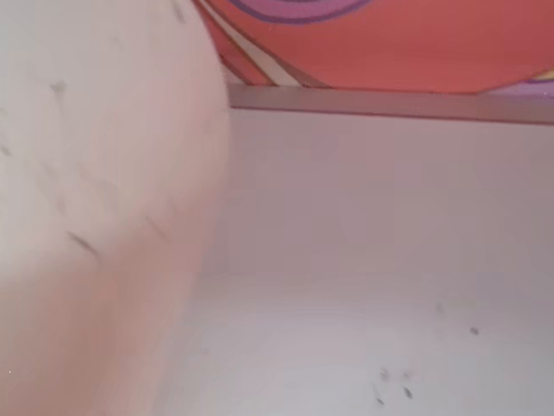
Does the camera see the point at (158, 40) at a greater distance than the point at (455, 406)? Reply YES or NO. Answer: NO
Does the camera see the point at (81, 67) at a greater distance than the point at (67, 306)? Reply YES or NO. Answer: YES
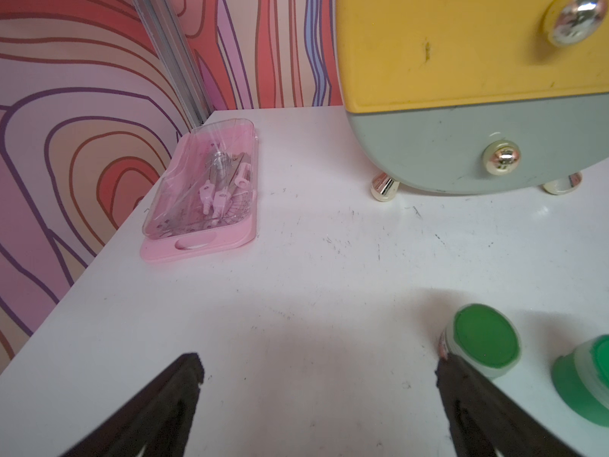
Does the camera see the point at (106, 194) at a greater distance than the point at (18, 215)? Reply YES or NO. Answer: YES
Does the camera see the point at (63, 326) at a greater distance than the point at (248, 351)? Reply YES or NO. Answer: YES
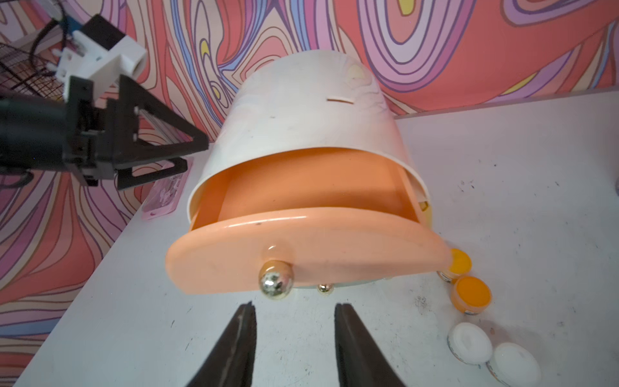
Does the camera see the point at (552, 299) at a greater distance than the point at (326, 38)? Reply YES or NO. Answer: NO
Does the camera see the point at (41, 355) at a greater distance than the point at (112, 229)? Reply YES or NO. Answer: NO
